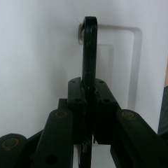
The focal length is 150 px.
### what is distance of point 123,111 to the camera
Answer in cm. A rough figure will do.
8 cm.

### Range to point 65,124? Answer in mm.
67 mm.

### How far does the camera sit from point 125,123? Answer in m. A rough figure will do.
0.07 m.

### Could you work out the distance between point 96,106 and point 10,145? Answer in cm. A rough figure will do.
5 cm.

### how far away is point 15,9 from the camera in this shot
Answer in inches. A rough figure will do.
8 in.

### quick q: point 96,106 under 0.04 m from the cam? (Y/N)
N.

